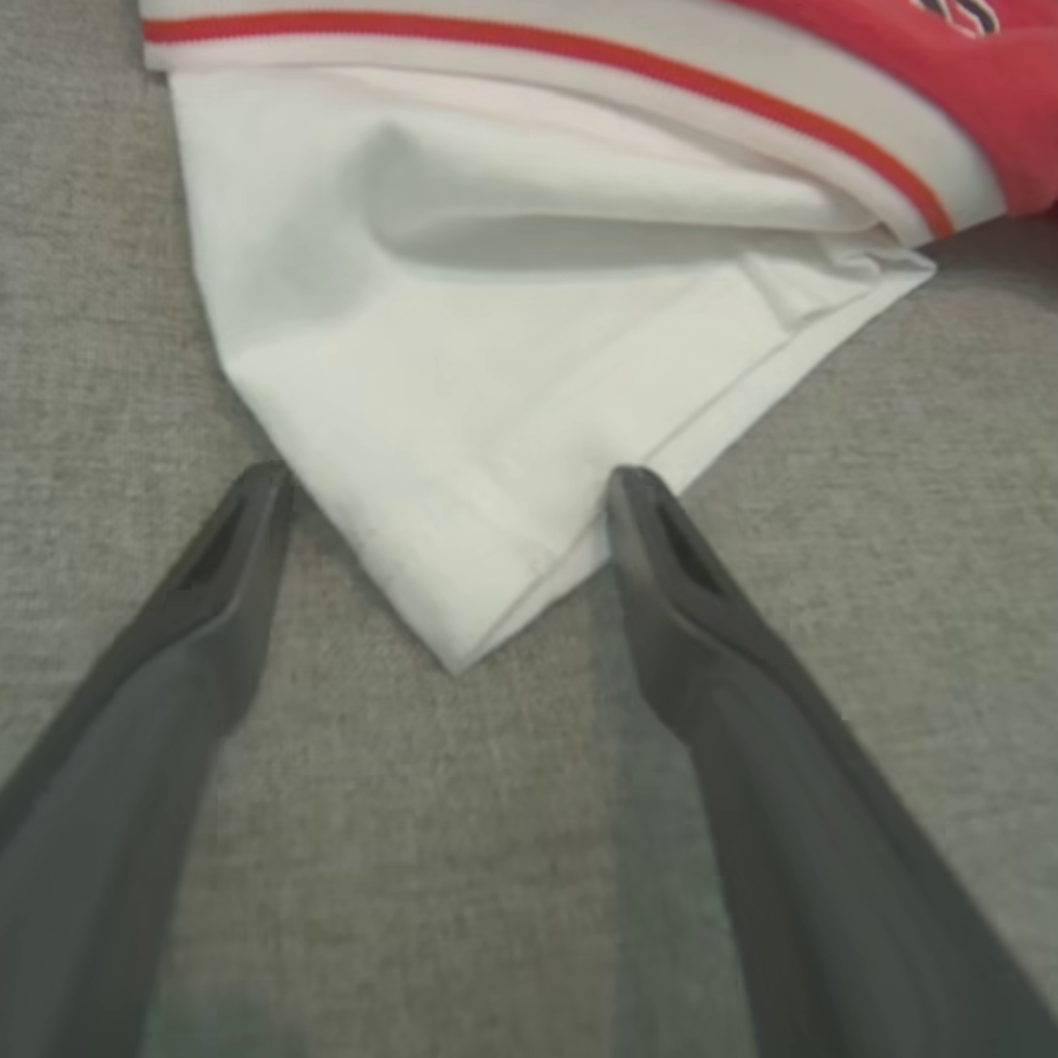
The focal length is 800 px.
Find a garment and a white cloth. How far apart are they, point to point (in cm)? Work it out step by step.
Garment: pixel (899, 36), depth: about 11.6 cm
White cloth: pixel (530, 288), depth: about 11.4 cm
Gap across the image: about 6.8 cm
Depth gap = 11.6 - 11.4 = 0.2 cm
Straight-line distance = sqrt(gap across the image^2 + depth gap^2) = sqrt(6.8^2 + 0.2^2) = 6.8 cm
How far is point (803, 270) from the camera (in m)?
0.13
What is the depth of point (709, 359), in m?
0.12
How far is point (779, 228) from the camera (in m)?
0.13
